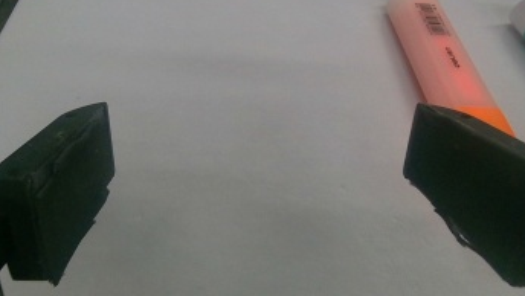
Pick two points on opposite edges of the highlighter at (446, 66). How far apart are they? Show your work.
Physical size: about 2.6 cm
Opposite edges: (419, 82), (468, 54)
Apparent size = sqrt((468 - 419)^2 + (82 - 54)^2) = 56 px
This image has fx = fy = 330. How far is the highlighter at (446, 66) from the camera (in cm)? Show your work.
Depth = focal length * physical size / apparent size = 330 * 2.6 / 56 = 15.3 cm
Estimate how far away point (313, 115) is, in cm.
14.6
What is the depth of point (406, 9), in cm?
16.9
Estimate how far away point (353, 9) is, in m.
0.187
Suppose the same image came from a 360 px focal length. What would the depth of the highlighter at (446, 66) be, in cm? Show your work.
Depth = focal length * physical size / apparent size = 360 * 2.6 / 56 = 16.7 cm
